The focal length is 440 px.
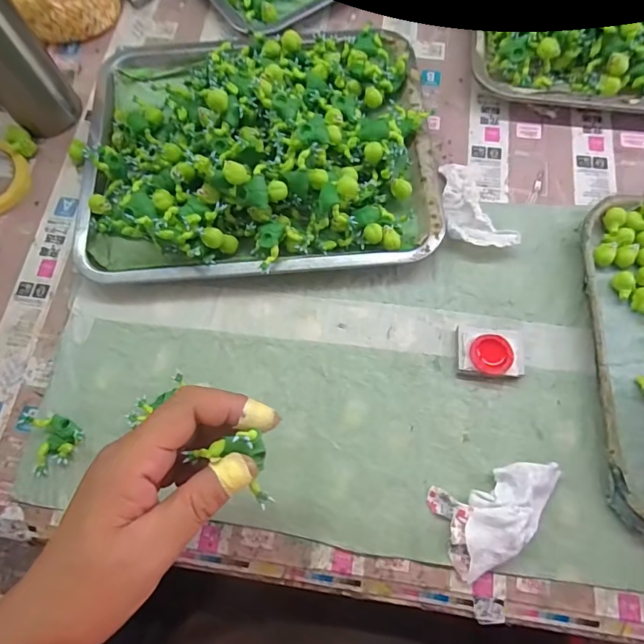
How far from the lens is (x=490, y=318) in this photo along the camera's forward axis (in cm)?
36.1

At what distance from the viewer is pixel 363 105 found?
1.370 feet

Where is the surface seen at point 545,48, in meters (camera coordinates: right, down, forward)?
(0.205, -0.250, 0.402)

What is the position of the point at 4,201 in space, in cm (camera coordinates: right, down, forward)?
(-30.4, -11.5, 42.0)

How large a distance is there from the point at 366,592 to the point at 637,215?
0.36m

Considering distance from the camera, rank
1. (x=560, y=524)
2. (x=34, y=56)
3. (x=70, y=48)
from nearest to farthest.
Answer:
(x=560, y=524) → (x=34, y=56) → (x=70, y=48)

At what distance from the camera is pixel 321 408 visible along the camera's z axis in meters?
0.34

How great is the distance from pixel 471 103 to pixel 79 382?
44.6cm

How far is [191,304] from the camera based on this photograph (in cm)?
37.1

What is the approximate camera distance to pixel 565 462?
319 mm

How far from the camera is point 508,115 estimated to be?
1.422 feet

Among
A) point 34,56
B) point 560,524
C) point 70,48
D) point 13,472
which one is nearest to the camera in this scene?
point 560,524

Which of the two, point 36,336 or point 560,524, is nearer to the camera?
point 560,524

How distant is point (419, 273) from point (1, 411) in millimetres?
360

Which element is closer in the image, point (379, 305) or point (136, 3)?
point (379, 305)

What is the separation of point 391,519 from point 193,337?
207mm

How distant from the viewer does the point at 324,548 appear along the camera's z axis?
1.014 ft

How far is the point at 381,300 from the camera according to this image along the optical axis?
1.208 ft

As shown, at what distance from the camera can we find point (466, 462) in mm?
322

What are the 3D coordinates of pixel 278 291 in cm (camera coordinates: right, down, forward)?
(-3.7, -2.6, 37.6)

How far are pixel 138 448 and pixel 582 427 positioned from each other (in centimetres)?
30.9

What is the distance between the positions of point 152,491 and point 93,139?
1.184 ft

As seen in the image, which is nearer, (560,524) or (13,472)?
(560,524)
